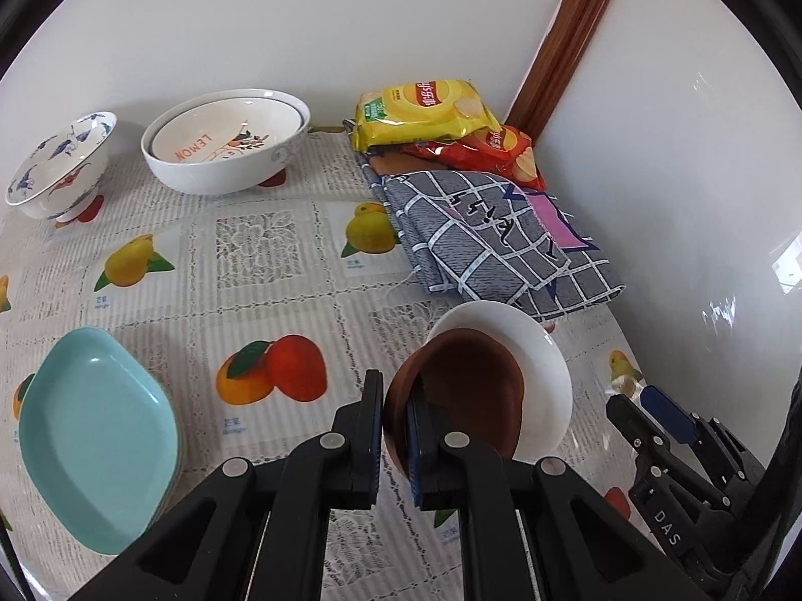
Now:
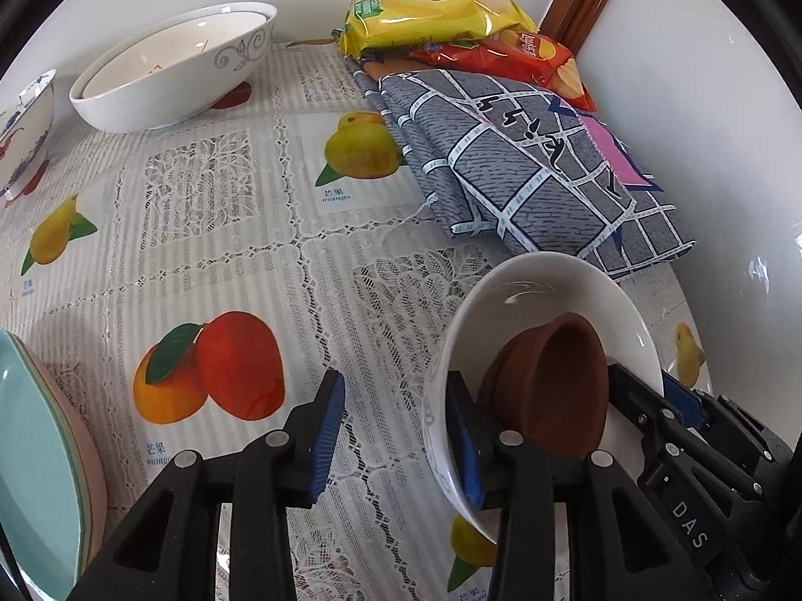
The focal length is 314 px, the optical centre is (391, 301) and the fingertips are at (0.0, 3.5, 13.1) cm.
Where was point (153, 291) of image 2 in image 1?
[231, 318]
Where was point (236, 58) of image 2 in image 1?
[284, 154]
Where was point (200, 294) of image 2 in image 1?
[268, 322]
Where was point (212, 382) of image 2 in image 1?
[278, 378]
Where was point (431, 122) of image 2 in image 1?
[418, 218]
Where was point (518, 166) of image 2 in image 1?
[471, 249]
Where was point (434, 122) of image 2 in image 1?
[420, 218]
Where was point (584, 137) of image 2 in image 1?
[531, 216]
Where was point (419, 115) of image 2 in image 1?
[411, 212]
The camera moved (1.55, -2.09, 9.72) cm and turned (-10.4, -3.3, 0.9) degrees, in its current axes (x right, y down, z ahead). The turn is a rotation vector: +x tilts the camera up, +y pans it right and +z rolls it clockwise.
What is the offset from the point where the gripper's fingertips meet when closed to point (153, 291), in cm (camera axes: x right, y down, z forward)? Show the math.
Same point in image 1: (231, 318)
Lens distortion: too large to triangulate
Estimated depth ≈ 13.4 cm
Right of the camera ≈ -12.8 cm
Down from the camera ≈ -0.5 cm
Offset = (right, down, depth) - fingertips = (-12.8, -0.5, 13.4) - (0.0, 3.5, 13.1) = (-12.8, -4.0, 0.3) cm
Between the fingers? no
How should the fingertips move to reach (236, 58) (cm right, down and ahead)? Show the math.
Same point in image 1: (284, 154)
Lens distortion: too large to triangulate
Estimated depth ≈ 14.8 cm
Right of the camera ≈ -10.7 cm
Down from the camera ≈ -16.8 cm
Offset = (right, down, depth) - fingertips = (-10.7, -16.8, 14.8) - (0.0, 3.5, 13.1) = (-10.7, -20.3, 1.7) cm
Between the fingers? no
